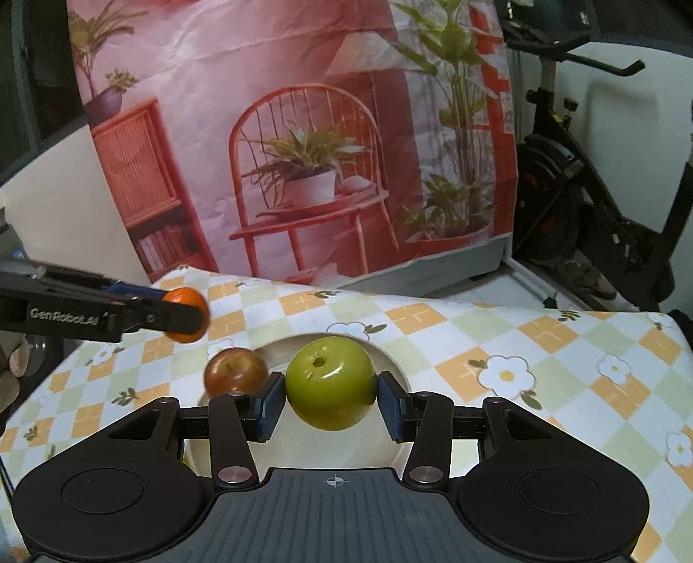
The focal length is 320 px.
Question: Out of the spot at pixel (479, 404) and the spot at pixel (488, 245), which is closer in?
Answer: the spot at pixel (479, 404)

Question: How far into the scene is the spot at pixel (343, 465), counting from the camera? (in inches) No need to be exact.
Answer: 9 inches

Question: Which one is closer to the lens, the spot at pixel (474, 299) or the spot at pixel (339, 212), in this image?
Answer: the spot at pixel (339, 212)

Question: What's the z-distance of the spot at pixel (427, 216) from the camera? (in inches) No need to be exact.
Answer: 39 inches

